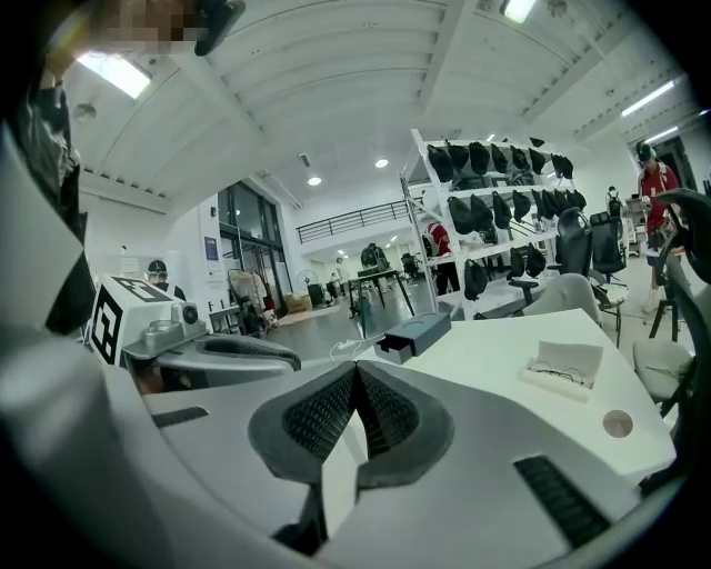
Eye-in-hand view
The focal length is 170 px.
true distance the spot at pixel 493,155 to the case @ 413,333 (cm):
150
the case @ 413,333 distance from lens (cm):
55
distant one of the spot at pixel 232,285, the spot at pixel 266,310:
spot at pixel 266,310
viewer distance to the spot at pixel 456,156 (cm):
92
the spot at pixel 219,346 vs the spot at pixel 493,155 nearer:
spot at pixel 219,346
foreground pick, the spot at pixel 459,171 vs the spot at pixel 279,372:
spot at pixel 279,372
